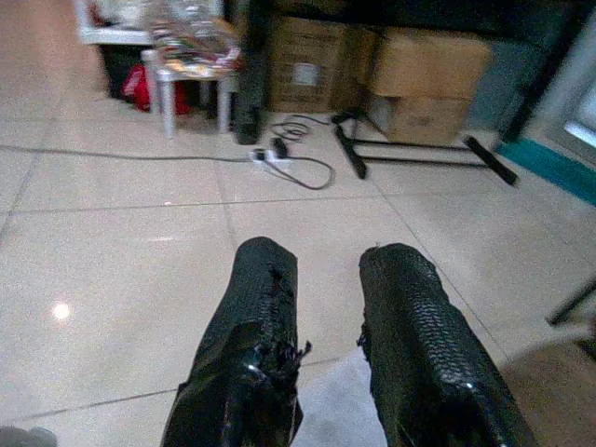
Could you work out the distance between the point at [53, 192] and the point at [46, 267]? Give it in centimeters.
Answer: Close to 28.9 centimeters.
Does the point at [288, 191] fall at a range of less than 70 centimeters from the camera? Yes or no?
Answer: no
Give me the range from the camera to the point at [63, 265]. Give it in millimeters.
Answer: The point at [63, 265] sits about 894 millimeters away.
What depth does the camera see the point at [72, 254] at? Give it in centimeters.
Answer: Roughly 92.1 centimeters from the viewpoint.
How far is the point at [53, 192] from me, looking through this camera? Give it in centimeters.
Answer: Close to 107.7 centimeters.
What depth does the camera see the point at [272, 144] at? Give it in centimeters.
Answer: The point at [272, 144] sits about 131.7 centimeters away.
